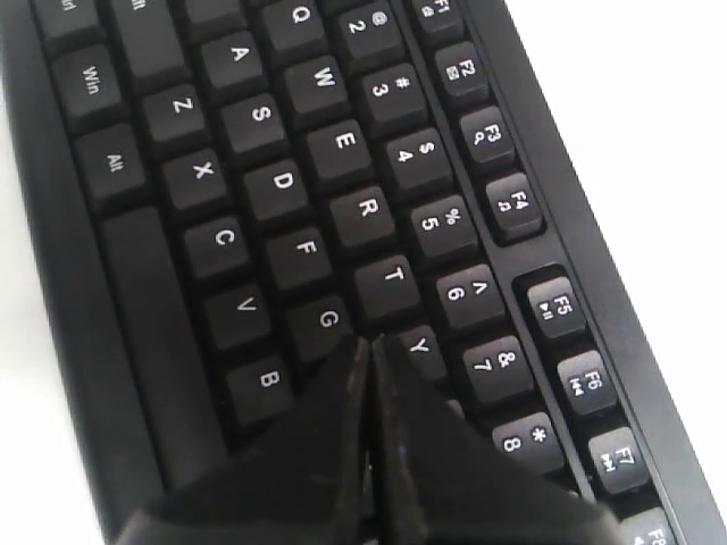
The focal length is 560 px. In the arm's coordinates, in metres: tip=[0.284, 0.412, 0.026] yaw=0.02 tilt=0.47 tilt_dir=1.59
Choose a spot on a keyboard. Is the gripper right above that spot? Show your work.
Keyboard: at (264, 181)
Spot straight below the gripper: (367, 395)
Offset right in the image ≈ -0.028 m
Offset up in the image ≈ 0.055 m
Image right, in the arm's axes = (cos(yaw), sin(yaw)) = (cos(0.02), sin(0.02)) = (1.000, 0.020)
Image up, in the arm's axes = (-sin(yaw), cos(yaw)) = (-0.020, 1.000)
Move = offset right · image right + offset up · image up = -0.028 · (1.000, 0.020) + 0.055 · (-0.020, 1.000) = (-0.029, 0.054) m
Goal = tip + move = (0.284, 0.412) + (-0.029, 0.054) = (0.255, 0.466) m
Distance to move = √((-0.029)² + 0.054²) = 0.061 m
Lined up (within 0.02 m)? 0.061 ≥ 0.02, so no
